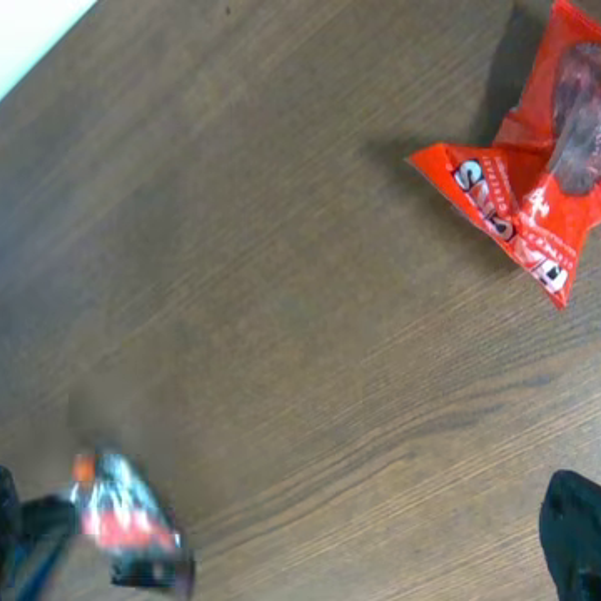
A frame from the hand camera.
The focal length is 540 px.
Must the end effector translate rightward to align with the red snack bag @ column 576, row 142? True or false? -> true
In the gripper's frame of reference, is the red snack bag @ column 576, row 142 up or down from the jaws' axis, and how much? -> 28 mm up in the wrist view.
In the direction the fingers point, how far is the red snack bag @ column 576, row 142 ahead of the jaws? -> Close to 225 mm.
